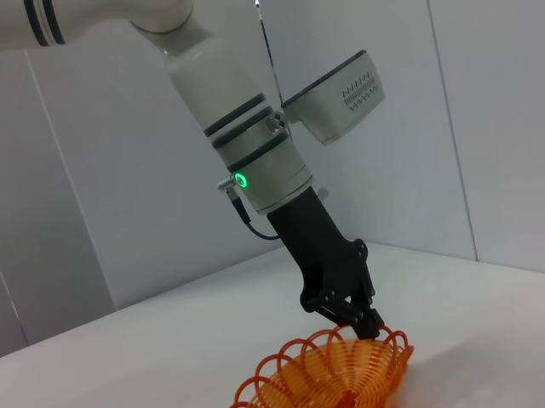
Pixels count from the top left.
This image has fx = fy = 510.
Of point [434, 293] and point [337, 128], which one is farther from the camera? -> point [434, 293]
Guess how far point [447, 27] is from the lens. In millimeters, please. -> 570
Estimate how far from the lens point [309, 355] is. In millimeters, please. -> 445
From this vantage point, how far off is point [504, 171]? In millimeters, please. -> 564
